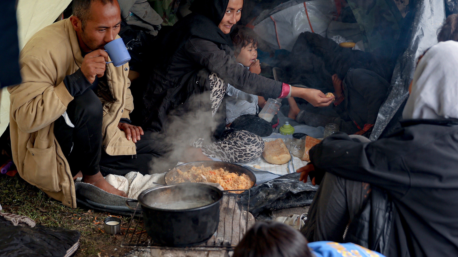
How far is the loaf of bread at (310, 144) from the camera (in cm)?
428.9
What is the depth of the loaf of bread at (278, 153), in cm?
418.8
